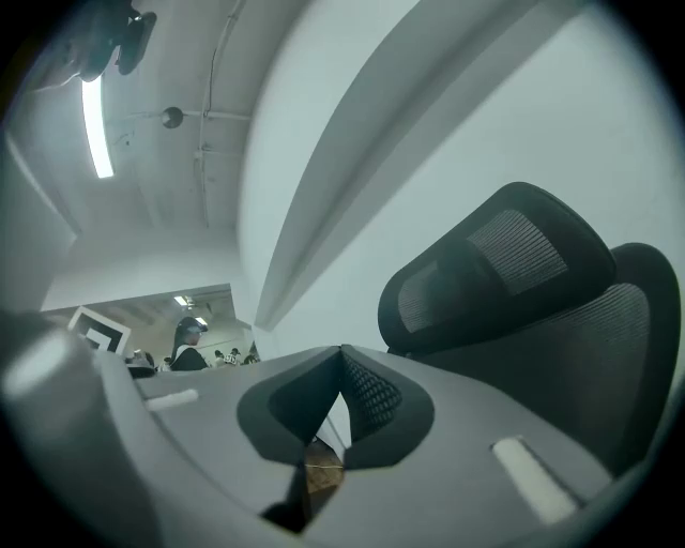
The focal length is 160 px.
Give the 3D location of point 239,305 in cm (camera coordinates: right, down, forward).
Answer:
(-146.5, 47.1, 201.9)

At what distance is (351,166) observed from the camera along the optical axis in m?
0.468

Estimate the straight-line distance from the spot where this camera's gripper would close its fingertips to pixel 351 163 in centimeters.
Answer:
53.4

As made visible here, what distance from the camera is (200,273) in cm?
185.7

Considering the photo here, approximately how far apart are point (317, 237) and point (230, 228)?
2521 millimetres

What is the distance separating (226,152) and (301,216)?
1.909m

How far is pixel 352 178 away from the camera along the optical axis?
51.2 centimetres

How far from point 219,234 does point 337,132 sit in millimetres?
2745

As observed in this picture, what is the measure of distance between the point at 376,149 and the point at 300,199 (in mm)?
296

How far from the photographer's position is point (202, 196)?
67.57 inches

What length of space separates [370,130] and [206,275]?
257.9 cm

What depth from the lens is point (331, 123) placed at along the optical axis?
32.4 cm

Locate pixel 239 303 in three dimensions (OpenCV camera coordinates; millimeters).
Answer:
(-1469, 442, 2027)

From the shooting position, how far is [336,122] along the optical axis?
1.072 ft

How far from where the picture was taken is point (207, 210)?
1903 millimetres

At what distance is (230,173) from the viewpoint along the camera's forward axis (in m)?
1.665

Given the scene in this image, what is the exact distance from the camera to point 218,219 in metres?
2.147

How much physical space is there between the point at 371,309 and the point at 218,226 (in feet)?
9.541

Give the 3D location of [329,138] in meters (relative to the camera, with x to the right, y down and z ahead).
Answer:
(-0.039, -0.359, 0.361)
